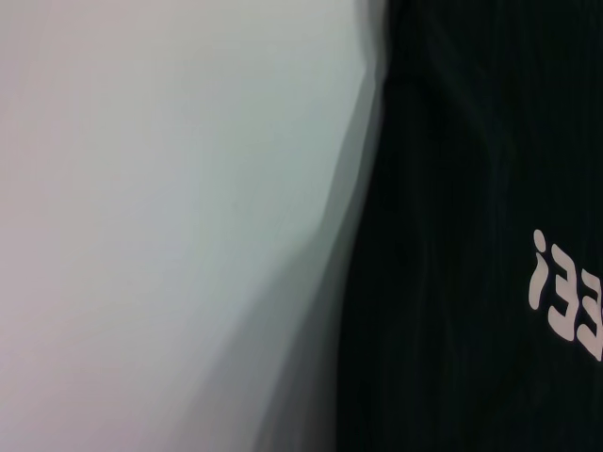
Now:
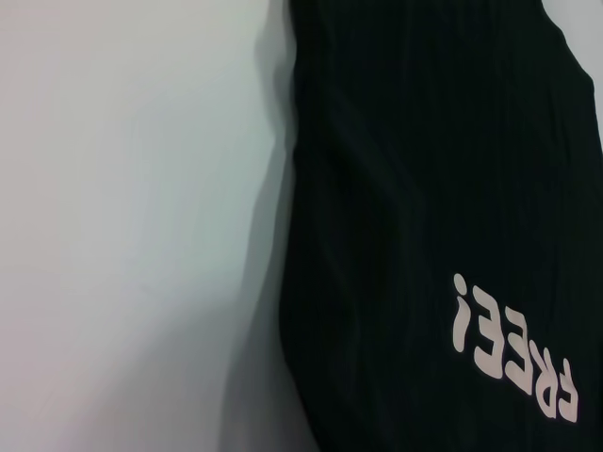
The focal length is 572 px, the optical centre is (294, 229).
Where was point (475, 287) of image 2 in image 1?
[554, 246]
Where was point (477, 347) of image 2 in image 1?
[551, 307]
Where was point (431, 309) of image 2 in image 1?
[509, 262]
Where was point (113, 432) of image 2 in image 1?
[201, 341]
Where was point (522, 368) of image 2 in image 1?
[594, 333]
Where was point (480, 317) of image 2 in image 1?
[557, 277]
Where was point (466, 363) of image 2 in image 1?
[540, 321]
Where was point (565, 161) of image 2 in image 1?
out of view
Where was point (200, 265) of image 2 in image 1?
[287, 189]
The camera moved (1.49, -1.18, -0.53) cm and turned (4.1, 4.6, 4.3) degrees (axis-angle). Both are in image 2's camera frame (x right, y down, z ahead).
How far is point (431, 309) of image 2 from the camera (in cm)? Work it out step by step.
Match in image 1: (509, 262)
Lens distortion: small
Without the rotation = (509, 262) rotated by (-4.1, -4.6, -4.3) degrees = (462, 288)
Parallax in x = 462 - 431 = 31 px
Pixels from centre = 462 - 294 = 168 px
Depth = (focal length * move right - pixels from centre * move ahead) / parallax = (572 * 1.49 - 168 * (-0.53)) / 31 = (852.28 - (-89.04)) / 31 = 941.32 / 31 = 30.4 cm
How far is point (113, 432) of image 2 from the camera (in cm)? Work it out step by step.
Match in image 1: (201, 341)
Lens distortion: small
Without the rotation = (201, 341) rotated by (-4.1, -4.6, -4.3) degrees = (162, 395)
Parallax in x = 162 - 113 = 49 px
Pixels from centre = 162 - 294 = -132 px
Depth = (focal length * move right - pixels from centre * move ahead) / parallax = (572 * 1.49 - (-132) * (-0.53)) / 49 = (852.28 - 69.96) / 49 = 782.32 / 49 = 16.0 cm
